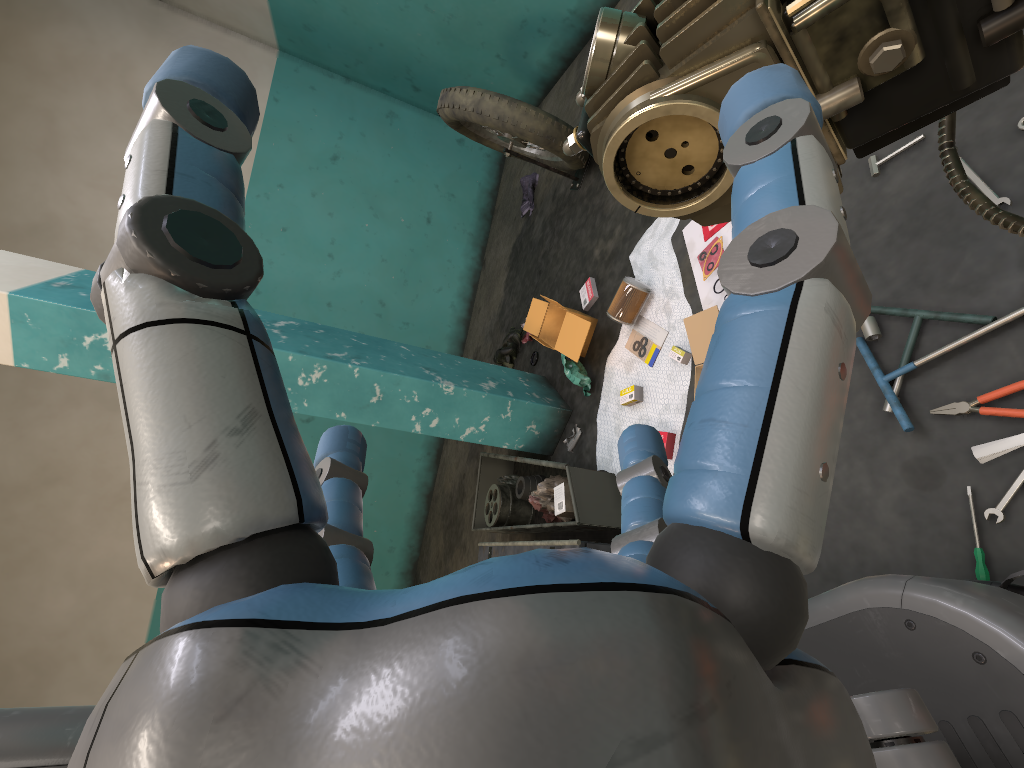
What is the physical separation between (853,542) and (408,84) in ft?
10.095

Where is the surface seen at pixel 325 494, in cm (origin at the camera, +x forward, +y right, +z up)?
(12.9, -5.3, -3.1)

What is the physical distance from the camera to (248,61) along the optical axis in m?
2.605

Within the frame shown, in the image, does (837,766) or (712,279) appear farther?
(712,279)

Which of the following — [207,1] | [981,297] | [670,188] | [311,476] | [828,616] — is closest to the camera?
[311,476]

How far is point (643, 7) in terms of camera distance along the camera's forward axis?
0.854 ft

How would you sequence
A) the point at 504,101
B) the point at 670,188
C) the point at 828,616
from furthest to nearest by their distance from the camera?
1. the point at 504,101
2. the point at 828,616
3. the point at 670,188

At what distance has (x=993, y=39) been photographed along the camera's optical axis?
192 mm

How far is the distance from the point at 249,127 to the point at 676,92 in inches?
9.14

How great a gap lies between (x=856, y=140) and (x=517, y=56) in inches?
100.53

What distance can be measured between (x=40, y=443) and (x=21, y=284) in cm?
194.0

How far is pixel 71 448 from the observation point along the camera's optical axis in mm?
2439

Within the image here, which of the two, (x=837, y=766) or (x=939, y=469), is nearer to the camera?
(x=837, y=766)

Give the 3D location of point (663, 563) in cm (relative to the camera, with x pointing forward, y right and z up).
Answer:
(4.8, 1.6, -1.9)

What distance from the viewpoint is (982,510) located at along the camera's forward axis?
54.1 cm

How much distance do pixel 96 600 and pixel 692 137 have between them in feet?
11.633

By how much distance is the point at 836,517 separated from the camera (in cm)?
69.0

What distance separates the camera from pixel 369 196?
112.87 inches

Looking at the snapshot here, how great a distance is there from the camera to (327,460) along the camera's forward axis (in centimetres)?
14.0

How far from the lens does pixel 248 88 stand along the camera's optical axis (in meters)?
0.083

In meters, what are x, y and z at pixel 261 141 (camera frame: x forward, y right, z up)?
(2.651, -1.453, 1.407)

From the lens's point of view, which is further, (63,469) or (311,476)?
(63,469)

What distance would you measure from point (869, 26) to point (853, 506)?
674 millimetres
